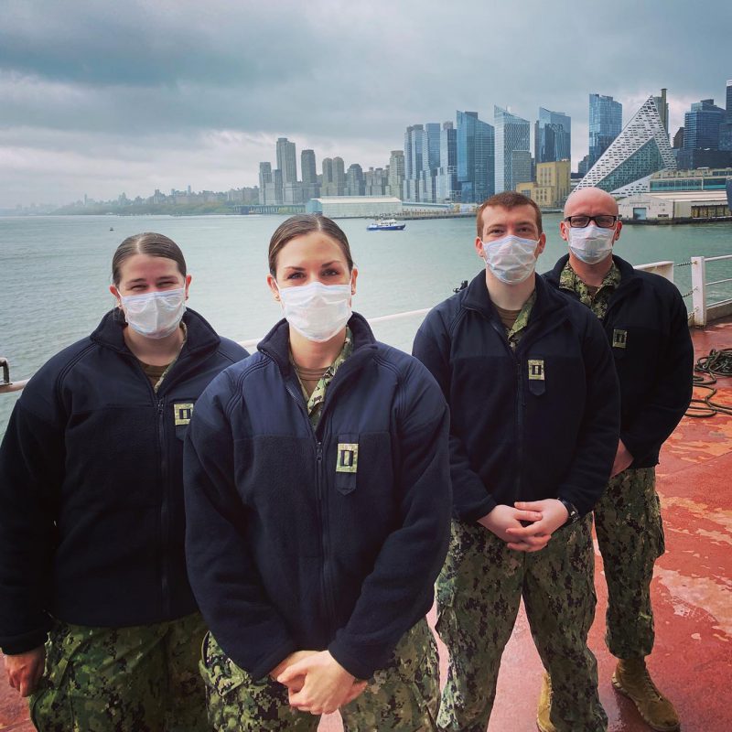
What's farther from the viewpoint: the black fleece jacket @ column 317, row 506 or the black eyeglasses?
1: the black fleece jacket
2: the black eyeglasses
2
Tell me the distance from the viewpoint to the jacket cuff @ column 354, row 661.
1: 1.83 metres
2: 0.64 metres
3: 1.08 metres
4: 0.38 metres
1
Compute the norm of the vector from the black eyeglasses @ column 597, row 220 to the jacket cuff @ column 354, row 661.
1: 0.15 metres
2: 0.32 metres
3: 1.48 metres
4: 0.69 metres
3
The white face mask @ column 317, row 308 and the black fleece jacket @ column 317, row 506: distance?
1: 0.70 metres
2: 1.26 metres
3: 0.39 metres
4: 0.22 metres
3
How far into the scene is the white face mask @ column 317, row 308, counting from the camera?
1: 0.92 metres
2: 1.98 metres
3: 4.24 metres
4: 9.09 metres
2
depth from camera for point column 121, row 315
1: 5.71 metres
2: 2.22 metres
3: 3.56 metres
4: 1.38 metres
2
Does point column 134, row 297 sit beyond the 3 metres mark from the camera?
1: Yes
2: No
2
